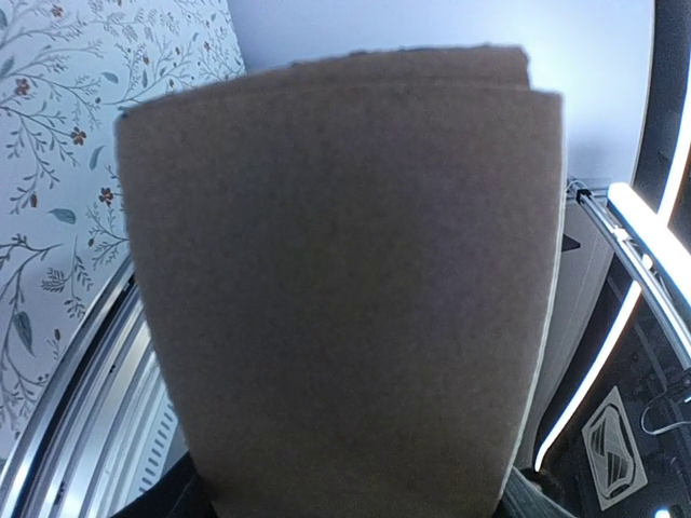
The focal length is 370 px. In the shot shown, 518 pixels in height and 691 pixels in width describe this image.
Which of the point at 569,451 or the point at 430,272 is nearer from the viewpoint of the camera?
the point at 430,272

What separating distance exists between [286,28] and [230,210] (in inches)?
29.82

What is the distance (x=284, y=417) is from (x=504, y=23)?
814mm

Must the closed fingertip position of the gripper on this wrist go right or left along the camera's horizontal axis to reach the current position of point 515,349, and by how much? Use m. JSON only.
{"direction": "right", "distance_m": 0.024}

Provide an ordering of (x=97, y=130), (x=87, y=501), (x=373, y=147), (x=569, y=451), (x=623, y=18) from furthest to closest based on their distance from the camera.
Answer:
(x=569, y=451) > (x=623, y=18) > (x=97, y=130) > (x=87, y=501) > (x=373, y=147)

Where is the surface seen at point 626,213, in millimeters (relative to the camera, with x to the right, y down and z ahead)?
(586, -83, 600)

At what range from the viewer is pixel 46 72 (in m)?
0.212

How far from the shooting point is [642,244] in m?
0.540

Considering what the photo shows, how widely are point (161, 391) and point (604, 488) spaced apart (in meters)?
3.430

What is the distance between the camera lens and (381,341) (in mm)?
48

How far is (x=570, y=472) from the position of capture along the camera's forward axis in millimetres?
2460

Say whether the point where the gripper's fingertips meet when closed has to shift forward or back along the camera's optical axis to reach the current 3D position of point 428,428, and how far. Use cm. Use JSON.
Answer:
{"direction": "back", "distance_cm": 4.1}

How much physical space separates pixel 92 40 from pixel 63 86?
6.8cm

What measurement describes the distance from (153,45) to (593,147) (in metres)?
0.936

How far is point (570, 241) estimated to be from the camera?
2.449ft

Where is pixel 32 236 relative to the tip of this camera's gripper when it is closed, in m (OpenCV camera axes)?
(-0.232, -0.065, 0.117)

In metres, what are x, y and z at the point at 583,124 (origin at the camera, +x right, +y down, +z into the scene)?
(0.576, -0.307, 0.712)

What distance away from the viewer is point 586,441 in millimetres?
2527

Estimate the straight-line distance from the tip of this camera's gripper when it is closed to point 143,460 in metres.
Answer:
0.311

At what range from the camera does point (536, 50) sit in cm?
62.4

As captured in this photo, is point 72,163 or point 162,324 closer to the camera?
point 162,324

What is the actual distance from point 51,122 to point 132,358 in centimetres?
22.7

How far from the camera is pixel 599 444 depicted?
237.1 centimetres

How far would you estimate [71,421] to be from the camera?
0.217 metres

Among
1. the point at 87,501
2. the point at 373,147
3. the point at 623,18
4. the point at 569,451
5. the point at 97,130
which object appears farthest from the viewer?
the point at 569,451

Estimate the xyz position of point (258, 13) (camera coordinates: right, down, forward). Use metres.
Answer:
(-0.168, -0.486, 0.624)

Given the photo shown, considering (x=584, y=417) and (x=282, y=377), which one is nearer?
(x=282, y=377)
